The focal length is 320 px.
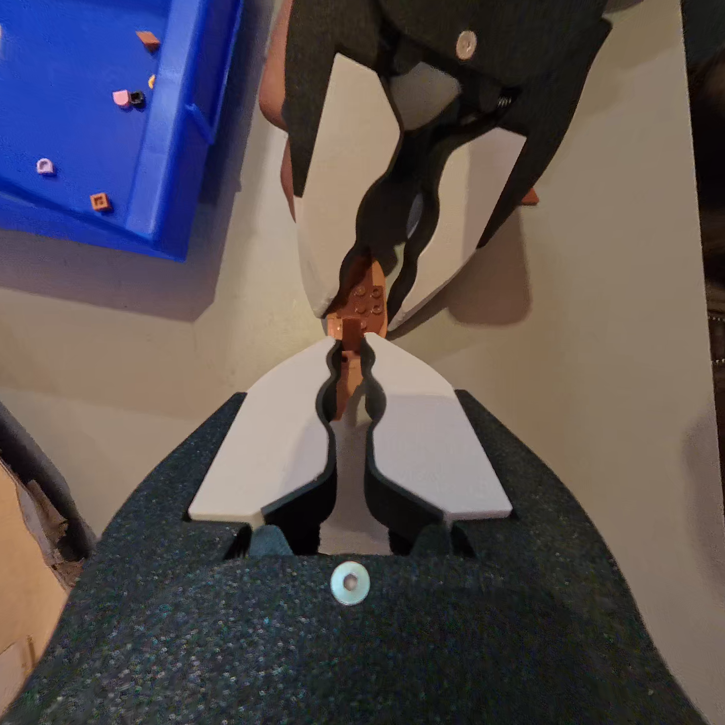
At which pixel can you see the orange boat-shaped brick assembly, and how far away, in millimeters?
[362,298], 155 millimeters

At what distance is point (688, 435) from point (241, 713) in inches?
9.74

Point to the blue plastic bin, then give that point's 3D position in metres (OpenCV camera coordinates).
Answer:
(177, 144), at (-0.079, -0.093, 0.134)

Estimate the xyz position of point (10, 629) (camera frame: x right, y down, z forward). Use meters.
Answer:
(-0.191, 0.144, 0.170)

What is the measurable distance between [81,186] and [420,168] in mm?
192

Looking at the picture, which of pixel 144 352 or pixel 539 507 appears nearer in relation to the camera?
pixel 539 507

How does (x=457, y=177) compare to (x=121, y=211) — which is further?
(x=121, y=211)

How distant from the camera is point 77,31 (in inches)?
7.07

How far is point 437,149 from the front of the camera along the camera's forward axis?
0.399ft

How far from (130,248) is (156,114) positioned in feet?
0.218

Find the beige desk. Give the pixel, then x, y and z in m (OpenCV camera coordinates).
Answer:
(573,394), at (0.119, 0.018, 0.186)

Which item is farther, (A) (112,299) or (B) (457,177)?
(A) (112,299)

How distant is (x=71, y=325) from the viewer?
179mm

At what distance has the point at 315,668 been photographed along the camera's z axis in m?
0.041

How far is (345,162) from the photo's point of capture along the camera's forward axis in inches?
4.28

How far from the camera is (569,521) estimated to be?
2.49 inches

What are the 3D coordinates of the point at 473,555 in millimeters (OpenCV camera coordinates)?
(19, 34, 58)

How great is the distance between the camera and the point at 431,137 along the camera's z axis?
0.143 meters

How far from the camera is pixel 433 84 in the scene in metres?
0.115

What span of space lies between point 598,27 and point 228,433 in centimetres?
15.9
